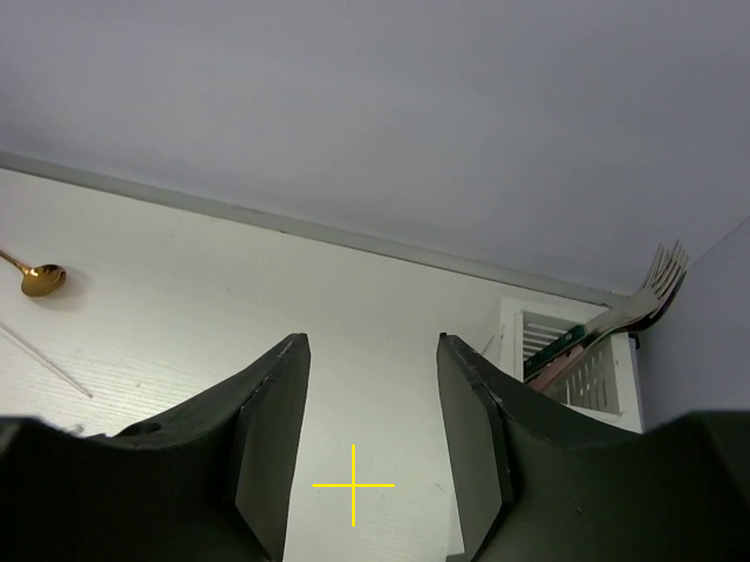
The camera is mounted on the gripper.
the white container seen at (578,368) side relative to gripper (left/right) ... right
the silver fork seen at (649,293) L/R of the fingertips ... right
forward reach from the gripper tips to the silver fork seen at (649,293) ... 13.9 cm
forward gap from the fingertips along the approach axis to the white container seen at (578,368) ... 12.9 cm
